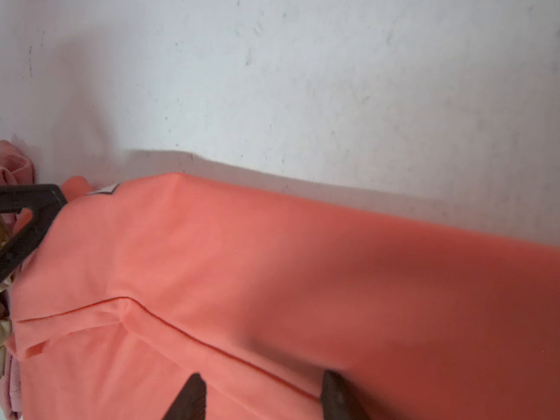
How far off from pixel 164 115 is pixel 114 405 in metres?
0.148

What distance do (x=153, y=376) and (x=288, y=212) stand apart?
0.105 meters

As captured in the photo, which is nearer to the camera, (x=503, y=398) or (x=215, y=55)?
(x=503, y=398)

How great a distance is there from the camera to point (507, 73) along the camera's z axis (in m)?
0.074

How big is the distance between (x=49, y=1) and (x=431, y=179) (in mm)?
279

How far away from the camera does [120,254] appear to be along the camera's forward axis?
0.439 ft

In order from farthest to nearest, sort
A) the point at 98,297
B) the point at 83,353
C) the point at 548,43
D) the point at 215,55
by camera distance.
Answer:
1. the point at 83,353
2. the point at 98,297
3. the point at 215,55
4. the point at 548,43

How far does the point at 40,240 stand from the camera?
0.145m

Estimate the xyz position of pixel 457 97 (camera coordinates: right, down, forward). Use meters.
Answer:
(0.045, -0.027, 0.079)

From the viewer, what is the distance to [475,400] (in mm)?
76

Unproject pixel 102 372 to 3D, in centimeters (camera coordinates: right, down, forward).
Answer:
(-10.0, 8.6, 15.5)

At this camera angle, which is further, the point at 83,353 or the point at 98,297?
the point at 83,353

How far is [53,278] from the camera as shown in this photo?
0.491 feet

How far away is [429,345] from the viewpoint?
0.081 metres

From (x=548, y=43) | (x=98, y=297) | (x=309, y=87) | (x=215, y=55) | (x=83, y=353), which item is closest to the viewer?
(x=548, y=43)

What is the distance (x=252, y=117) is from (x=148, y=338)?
105 mm

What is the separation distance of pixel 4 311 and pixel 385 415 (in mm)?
312

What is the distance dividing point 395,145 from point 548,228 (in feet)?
0.128

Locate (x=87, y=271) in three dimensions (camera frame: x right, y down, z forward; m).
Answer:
(-0.097, 0.029, 0.139)

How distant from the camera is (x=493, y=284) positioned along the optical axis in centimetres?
7.5

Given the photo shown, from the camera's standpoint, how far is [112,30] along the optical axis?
16.1cm

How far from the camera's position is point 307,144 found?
3.92 inches

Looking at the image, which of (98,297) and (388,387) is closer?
(388,387)
